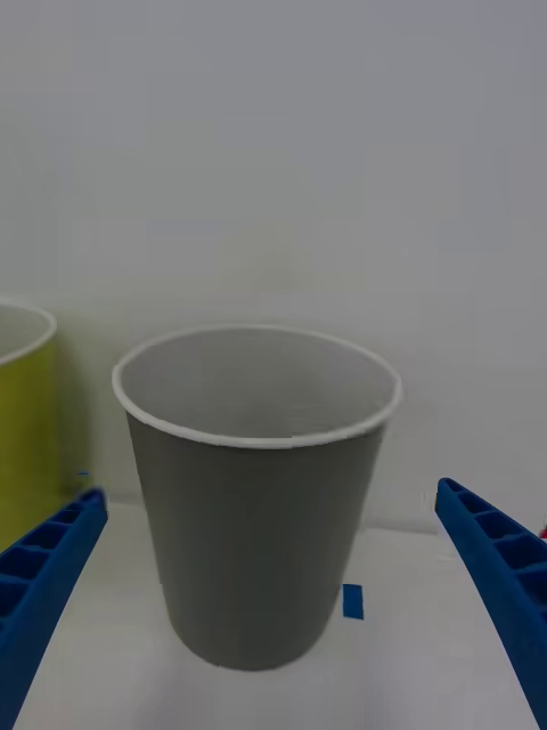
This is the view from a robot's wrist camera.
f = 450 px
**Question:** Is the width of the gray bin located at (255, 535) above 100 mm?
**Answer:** yes

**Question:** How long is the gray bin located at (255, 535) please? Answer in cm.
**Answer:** approximately 28.0 cm

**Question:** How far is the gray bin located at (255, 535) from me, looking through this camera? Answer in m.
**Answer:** approximately 0.278 m

